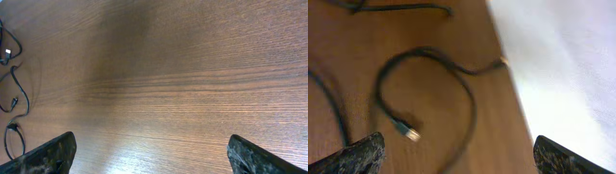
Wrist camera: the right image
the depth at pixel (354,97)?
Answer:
roughly 19 cm
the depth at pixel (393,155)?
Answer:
roughly 19 cm
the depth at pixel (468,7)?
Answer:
roughly 35 cm
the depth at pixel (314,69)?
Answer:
roughly 18 cm
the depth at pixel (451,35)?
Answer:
roughly 30 cm
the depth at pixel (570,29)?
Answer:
roughly 24 cm
